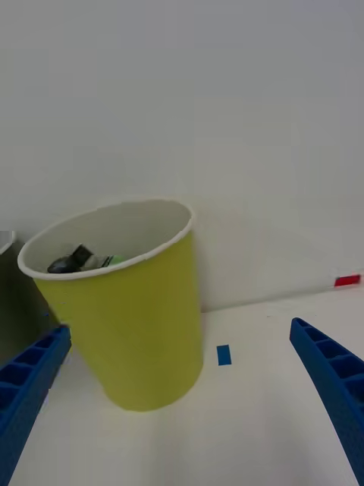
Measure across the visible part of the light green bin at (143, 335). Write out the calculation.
Actual size: about 28.3 cm
Edges: (87, 213), (199, 376)
Apparent size = sqrt((199 - 87)^2 + (376 - 213)^2) = 198 px
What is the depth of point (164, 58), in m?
0.360
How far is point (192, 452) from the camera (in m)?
0.328
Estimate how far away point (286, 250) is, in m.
0.495
